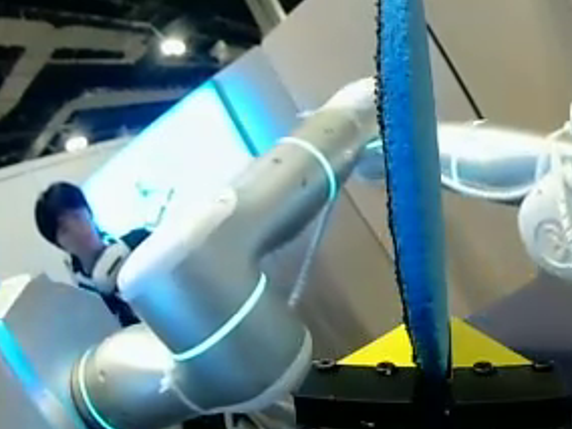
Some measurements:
Operator: Which one is less deep in the scene, the spot at pixel <476, 242> or the spot at pixel <393, 319>?
Robot: The spot at pixel <476, 242>.
Operator: What's the camera's distance to the spot at pixel <252, 150>?
Robot: Roughly 6.7 feet.
Operator: Roughly how far is the spot at pixel <393, 319> from the spot at pixel <476, 242> in the actual scene?
Robot: Roughly 2.4 feet.
Operator: State how much farther from the camera the spot at pixel <109, 99> is than the spot at pixel <522, 89>.
Robot: Roughly 12.1 feet.
Operator: As seen in the photo, which lies farther from the camera: the spot at pixel <357, 1> or the spot at pixel <351, 184>?
Robot: The spot at pixel <351, 184>.
Operator: what is distance between the spot at pixel <351, 184> and the spot at pixel <252, 150>
Robot: Roughly 1.7 feet.
